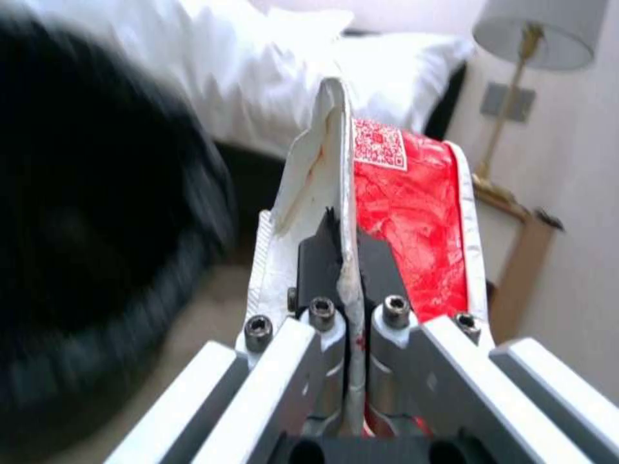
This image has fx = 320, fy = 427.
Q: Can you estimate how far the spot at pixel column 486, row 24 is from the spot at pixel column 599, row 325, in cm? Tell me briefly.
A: Roughly 77.4 centimetres.
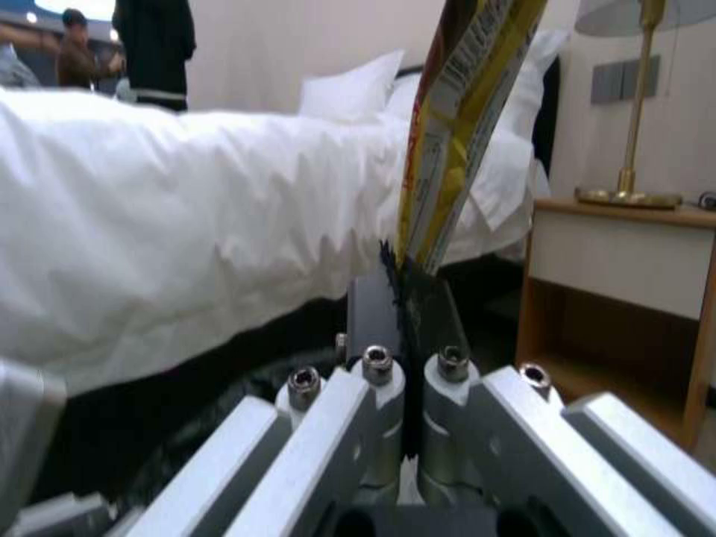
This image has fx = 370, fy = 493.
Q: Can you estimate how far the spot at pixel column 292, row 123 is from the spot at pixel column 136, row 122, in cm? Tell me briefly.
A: Roughly 22.6 centimetres.
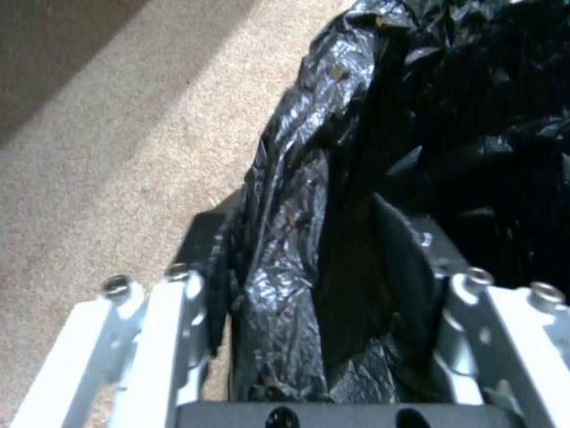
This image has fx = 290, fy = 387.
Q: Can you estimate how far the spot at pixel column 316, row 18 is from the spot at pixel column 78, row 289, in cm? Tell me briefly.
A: Roughly 49.0 centimetres.
